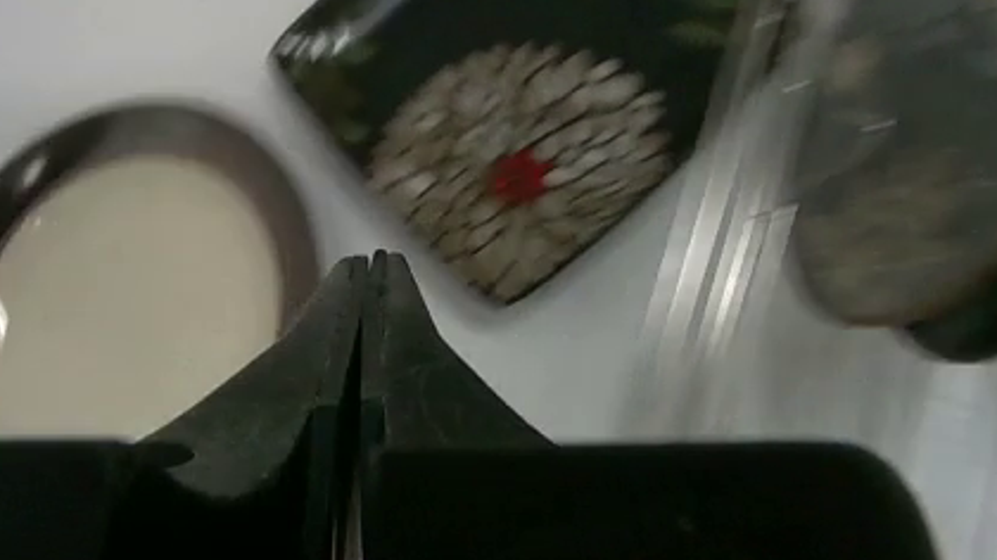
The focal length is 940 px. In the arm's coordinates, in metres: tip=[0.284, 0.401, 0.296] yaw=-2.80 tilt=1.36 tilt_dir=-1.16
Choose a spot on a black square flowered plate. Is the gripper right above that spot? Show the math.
Black square flowered plate: at (509, 65)
Going straight down, the gripper lands at: (600, 493)
Error right in the picture ≈ -0.022 m
Error up in the picture ≈ 0.195 m
Picture right, in the arm's axes = (cos(yaw), sin(yaw)) = (cos(-2.80), sin(-2.80)) = (-0.942, -0.335)
Picture up, in the arm's axes = (-sin(yaw), cos(yaw)) = (0.335, -0.942)
Move = error right × picture right + error up × picture up = -0.022 × (-0.942, -0.335) + 0.195 × (0.335, -0.942) = (0.086, -0.176) m
New position = tip + move = (0.284, 0.401) + (0.086, -0.176) = (0.370, 0.225) m
Distance to move = √(0.086² + (-0.176)²) = 0.196 m
Lined up (within 0.02 m)? 0.196 ≥ 0.02, so no
